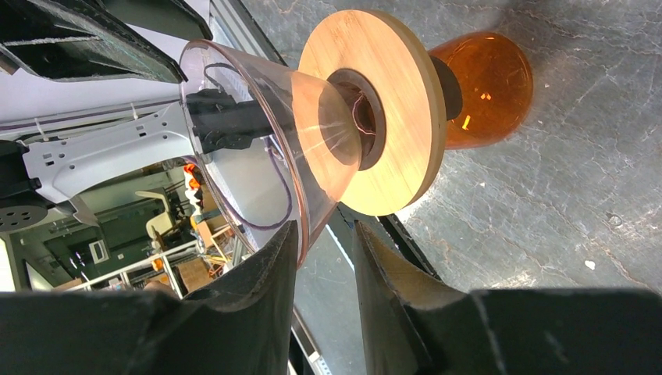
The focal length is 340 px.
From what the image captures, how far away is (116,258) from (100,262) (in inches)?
8.71

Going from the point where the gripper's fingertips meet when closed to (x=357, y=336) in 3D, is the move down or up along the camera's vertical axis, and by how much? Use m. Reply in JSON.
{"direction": "down", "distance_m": 0.245}

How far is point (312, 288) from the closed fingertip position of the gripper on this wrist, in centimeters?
57.5

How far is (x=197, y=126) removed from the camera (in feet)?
0.598

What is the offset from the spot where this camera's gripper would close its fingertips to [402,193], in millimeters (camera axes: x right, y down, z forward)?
(42, -15, 35)

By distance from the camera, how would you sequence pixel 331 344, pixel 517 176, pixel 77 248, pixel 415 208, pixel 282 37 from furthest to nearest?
pixel 77 248 > pixel 331 344 > pixel 282 37 > pixel 415 208 > pixel 517 176

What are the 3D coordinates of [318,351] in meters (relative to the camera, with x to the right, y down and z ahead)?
(-0.027, 0.376, 0.774)

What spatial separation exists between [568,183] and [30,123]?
0.894m

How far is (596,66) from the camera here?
0.690 ft

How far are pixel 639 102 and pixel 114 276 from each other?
404.9 centimetres

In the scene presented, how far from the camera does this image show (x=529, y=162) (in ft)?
0.859

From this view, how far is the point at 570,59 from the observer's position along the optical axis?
22.0cm

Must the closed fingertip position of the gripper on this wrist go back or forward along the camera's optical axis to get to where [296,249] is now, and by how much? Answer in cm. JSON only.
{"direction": "back", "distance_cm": 1.8}

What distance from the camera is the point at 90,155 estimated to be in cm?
40.5

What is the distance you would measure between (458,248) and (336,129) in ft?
0.787

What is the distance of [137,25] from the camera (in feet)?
0.605

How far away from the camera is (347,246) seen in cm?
51.9

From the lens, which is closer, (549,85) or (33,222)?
(549,85)

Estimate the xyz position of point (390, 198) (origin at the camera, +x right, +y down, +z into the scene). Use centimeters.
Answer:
(3.5, 0.6, 19.3)

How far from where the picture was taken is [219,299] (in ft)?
0.223

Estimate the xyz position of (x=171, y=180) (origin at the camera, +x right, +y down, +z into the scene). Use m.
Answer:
(-2.790, -0.145, 5.908)

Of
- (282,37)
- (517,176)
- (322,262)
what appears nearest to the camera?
(517,176)

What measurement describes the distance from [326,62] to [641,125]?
0.194 meters

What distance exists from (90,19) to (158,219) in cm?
509.3

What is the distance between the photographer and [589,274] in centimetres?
25.2

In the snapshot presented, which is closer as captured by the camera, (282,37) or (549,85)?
(549,85)

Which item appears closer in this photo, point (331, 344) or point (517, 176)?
point (517, 176)
